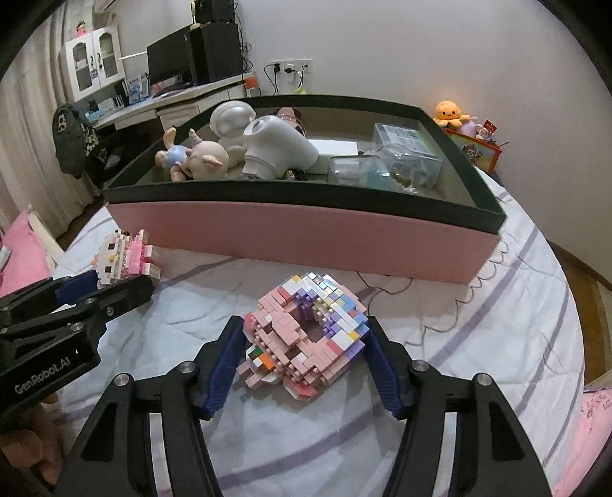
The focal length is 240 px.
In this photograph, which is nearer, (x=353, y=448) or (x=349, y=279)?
(x=353, y=448)

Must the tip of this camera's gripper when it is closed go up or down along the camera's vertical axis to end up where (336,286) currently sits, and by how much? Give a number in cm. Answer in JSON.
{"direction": "up", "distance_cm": 2.5}

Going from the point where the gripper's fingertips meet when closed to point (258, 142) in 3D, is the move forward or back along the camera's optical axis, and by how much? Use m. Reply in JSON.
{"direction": "forward", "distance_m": 0.039}

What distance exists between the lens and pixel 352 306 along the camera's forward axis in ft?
0.332

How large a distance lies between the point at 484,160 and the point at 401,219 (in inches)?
47.29

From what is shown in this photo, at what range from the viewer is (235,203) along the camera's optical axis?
11.9cm

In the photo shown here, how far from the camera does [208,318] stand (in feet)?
0.415

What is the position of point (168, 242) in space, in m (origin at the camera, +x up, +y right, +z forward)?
(0.015, -0.100, 0.158)

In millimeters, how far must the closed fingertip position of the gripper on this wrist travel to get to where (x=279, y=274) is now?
36

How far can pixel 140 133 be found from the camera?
1335 mm

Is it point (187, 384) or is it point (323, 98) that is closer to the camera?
point (187, 384)

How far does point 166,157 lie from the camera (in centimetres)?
17.6

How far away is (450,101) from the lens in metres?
0.766

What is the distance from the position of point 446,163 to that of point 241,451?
0.823 feet

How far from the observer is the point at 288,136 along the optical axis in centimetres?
16.8

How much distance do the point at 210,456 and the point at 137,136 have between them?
2065 mm

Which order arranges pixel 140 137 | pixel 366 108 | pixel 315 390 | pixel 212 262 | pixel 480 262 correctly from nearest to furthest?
pixel 315 390 → pixel 480 262 → pixel 212 262 → pixel 366 108 → pixel 140 137

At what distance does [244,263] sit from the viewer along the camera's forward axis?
15.2cm

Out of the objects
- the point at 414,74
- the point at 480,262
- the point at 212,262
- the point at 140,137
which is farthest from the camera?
the point at 140,137

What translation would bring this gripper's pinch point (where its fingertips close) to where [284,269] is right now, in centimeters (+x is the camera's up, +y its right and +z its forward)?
(3.2, -1.2, 1.8)

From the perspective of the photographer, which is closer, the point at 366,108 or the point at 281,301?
the point at 281,301

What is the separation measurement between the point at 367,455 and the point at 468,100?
144.0 centimetres

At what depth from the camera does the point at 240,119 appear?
201 mm

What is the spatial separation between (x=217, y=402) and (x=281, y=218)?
0.302ft

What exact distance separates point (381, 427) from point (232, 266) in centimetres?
12.9

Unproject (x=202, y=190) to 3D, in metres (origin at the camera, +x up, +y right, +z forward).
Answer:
(0.040, -0.055, 0.118)

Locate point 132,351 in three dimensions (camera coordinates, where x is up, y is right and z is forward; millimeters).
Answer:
(-54, -103, 109)
